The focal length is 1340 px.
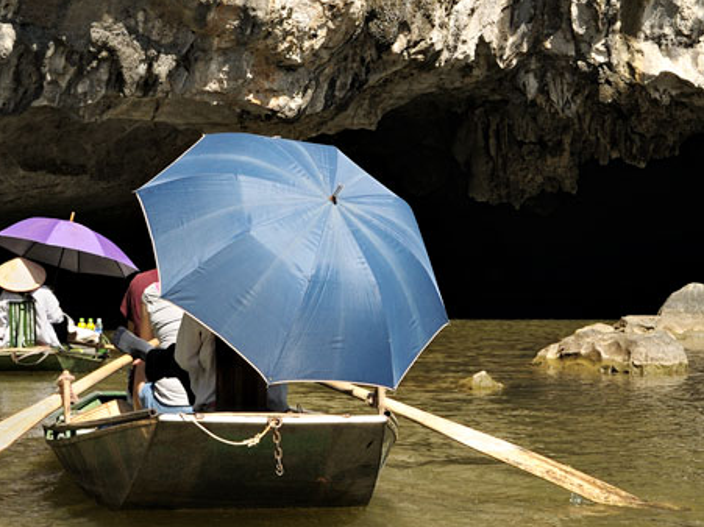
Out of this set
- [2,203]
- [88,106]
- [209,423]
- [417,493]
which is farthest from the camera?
[2,203]

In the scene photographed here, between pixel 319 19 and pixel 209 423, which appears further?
pixel 319 19

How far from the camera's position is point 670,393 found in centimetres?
1223

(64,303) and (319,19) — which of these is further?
(64,303)

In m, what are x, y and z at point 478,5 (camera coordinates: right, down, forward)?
(1.51, -3.08, 15.94)

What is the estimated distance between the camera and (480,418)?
10.7m

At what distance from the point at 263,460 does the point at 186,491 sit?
1.58 feet

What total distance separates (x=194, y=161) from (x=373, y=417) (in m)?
1.55

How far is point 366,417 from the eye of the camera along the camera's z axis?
6743 mm

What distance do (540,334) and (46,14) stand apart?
8589mm

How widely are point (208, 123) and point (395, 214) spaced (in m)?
8.43

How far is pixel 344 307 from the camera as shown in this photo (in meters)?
6.42

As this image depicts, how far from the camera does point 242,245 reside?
6.34m

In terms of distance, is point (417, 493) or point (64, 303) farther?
point (64, 303)

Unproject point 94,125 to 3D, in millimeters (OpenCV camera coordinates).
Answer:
(-3038, -1635, 16199)

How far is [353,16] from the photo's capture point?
14.2 m

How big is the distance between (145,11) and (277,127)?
2.73 m

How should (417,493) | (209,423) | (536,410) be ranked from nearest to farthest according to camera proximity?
(209,423)
(417,493)
(536,410)

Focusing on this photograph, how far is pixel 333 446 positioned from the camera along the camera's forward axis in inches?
266

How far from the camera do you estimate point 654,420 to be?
10.6 m

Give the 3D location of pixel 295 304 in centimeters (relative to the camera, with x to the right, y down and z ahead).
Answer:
(-26, 20, 635)

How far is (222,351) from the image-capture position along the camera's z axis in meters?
7.09

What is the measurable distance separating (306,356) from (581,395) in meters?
6.24
